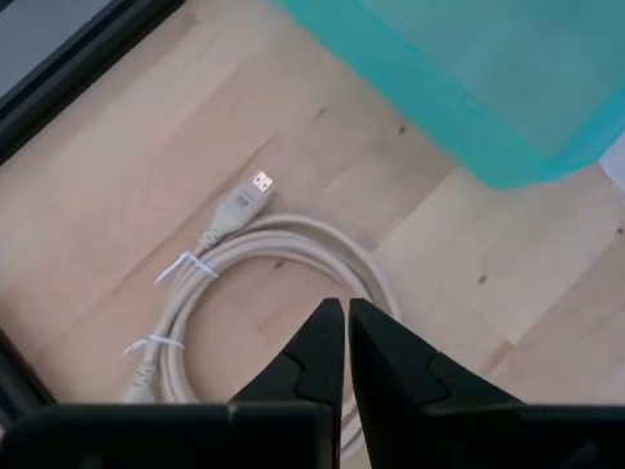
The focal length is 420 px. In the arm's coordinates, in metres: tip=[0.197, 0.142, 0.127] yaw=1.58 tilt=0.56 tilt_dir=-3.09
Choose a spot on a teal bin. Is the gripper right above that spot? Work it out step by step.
Teal bin: at (524, 78)
Where the gripper would land: (329, 322)
Offset right in the image: about 0.123 m
Offset up in the image: about 0.147 m
Image right, in the arm's axes = (cos(yaw), sin(yaw)) = (cos(1.58), sin(1.58)) = (-0.009, 1.000)
Image up, in the arm's axes = (-sin(yaw), cos(yaw)) = (-1.000, -0.009)
Move = offset right * image right + offset up * image up = 0.123 * (-0.009, 1.000) + 0.147 * (-1.000, -0.009) = (-0.148, 0.122) m
New position = tip + move = (0.197, 0.142) + (-0.148, 0.122) = (0.049, 0.264) m
Length of the move = sqrt((-0.148)^2 + 0.122^2) = 0.192 m
Lined up (within 0.02 m)? 0.192 >= 0.02, so no
